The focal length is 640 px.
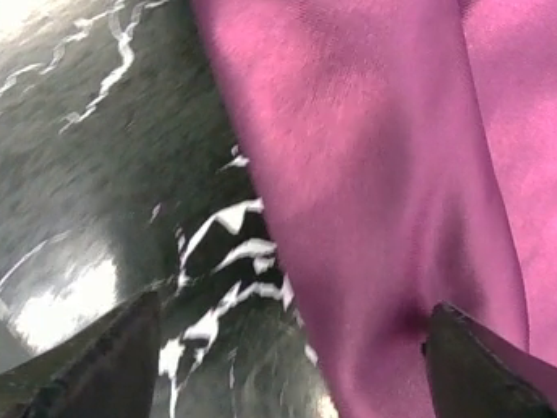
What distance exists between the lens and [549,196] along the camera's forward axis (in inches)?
6.88

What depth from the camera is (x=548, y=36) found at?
0.167 metres

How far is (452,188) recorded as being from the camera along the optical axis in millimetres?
143

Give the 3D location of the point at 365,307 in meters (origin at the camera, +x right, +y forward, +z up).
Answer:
(0.020, 0.147, -0.023)

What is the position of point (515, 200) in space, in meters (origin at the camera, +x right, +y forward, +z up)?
(0.065, 0.173, 0.002)

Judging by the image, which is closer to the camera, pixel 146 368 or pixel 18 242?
pixel 146 368

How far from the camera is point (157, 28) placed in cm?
16.1

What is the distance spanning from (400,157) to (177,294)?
0.073m

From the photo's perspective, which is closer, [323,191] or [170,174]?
[323,191]

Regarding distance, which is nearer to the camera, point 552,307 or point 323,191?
point 323,191

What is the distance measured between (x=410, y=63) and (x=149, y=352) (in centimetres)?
8.6

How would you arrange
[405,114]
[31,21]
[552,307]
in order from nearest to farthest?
[405,114] < [31,21] < [552,307]

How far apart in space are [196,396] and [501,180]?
4.09 inches

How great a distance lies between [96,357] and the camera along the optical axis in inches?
4.23

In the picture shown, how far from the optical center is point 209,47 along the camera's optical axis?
0.141m

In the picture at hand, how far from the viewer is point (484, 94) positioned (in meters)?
0.166

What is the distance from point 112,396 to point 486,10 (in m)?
0.129

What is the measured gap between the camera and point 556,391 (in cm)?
8.9

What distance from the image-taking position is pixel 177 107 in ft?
0.539

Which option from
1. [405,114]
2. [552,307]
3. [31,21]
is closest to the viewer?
[405,114]

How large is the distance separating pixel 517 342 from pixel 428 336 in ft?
0.079

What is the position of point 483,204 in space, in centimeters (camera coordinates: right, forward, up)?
(4.8, 14.6, 0.1)

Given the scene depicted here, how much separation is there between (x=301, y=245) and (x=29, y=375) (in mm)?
67
